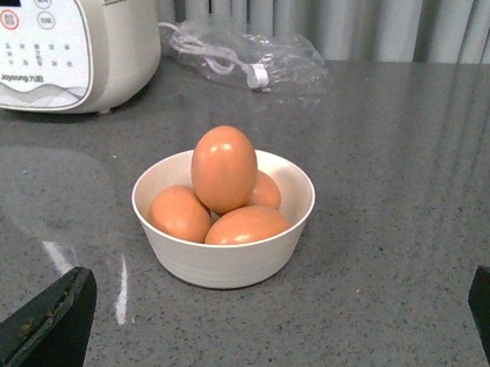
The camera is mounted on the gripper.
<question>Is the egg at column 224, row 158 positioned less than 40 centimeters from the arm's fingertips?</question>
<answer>Yes.</answer>
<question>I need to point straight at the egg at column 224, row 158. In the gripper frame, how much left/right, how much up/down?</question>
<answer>Left by 1.6 centimeters and down by 6.2 centimeters.</answer>
